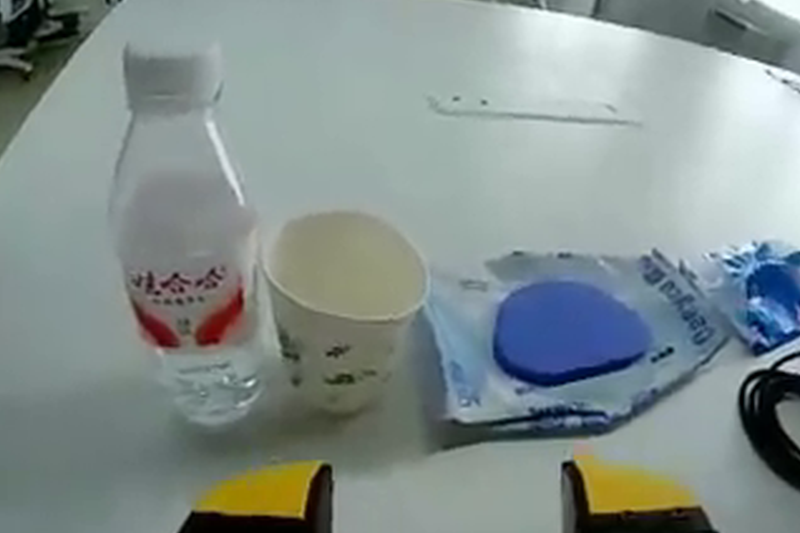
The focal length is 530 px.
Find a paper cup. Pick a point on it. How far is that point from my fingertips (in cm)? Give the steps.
Where the fingertips would meet: pixel (437, 440), depth: about 12.4 cm
Paper cup: pixel (345, 277), depth: about 24.6 cm
Forward = object depth - fingertip depth = 24.6 - 12.4 = 12.2 cm
Right of the fingertips: about -4.5 cm
Down from the fingertips: about -3.1 cm
Distance = sqrt(forward^2 + right^2 + down^2) = sqrt(12.2^2 + (-4.5)^2 + (-3.1)^2) = 13.4 cm
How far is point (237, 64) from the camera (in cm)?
57.9
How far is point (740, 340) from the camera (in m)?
0.347
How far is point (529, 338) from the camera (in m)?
0.302
